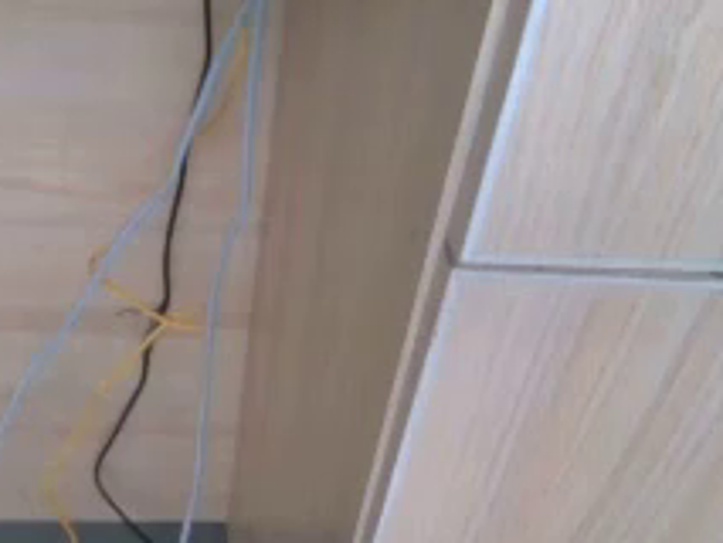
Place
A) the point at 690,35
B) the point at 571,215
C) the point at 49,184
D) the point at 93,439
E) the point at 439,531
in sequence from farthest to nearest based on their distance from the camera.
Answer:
the point at 93,439 > the point at 49,184 > the point at 439,531 > the point at 571,215 > the point at 690,35

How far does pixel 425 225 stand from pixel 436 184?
0.021 metres

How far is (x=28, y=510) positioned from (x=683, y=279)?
964mm

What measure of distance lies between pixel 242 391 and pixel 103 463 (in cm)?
20.9

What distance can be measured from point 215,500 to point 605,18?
0.958 metres

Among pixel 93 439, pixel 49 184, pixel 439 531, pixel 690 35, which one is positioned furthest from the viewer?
pixel 93 439

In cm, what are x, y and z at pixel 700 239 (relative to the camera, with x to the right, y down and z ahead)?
(12.8, -1.0, 45.2)

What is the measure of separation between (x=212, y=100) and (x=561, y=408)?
1.632ft

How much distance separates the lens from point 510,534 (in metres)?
0.535

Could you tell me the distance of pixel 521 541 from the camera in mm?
539

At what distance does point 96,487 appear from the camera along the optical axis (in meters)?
1.215

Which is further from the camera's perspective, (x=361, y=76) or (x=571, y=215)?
(x=361, y=76)

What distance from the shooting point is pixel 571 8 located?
0.372 metres

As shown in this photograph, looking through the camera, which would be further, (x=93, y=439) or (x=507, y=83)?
(x=93, y=439)

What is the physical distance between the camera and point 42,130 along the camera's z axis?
917mm

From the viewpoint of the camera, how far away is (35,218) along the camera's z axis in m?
0.972

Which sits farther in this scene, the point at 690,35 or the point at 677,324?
the point at 677,324

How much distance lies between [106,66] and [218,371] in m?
0.350

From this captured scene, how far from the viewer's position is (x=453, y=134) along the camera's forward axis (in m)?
0.411

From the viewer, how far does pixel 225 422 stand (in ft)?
3.792

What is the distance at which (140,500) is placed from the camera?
4.051 feet

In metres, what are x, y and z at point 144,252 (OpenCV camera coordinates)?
(-0.197, -0.012, 1.005)

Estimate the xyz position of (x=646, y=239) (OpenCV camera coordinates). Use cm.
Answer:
(10.7, -1.0, 45.0)
